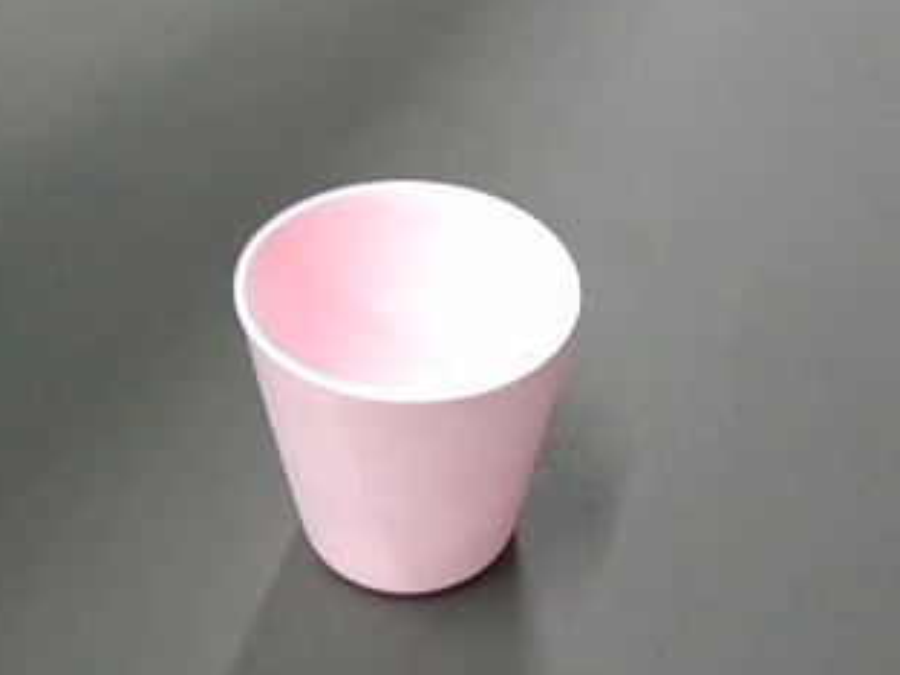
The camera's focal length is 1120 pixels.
The real-world length of the pink cup comes to approximately ninety-nine millimetres.
In reality, the pink cup is sixty-eight millimetres wide.
From where the picture was taken, the pink cup is about two hundred eighty-seven millimetres away.
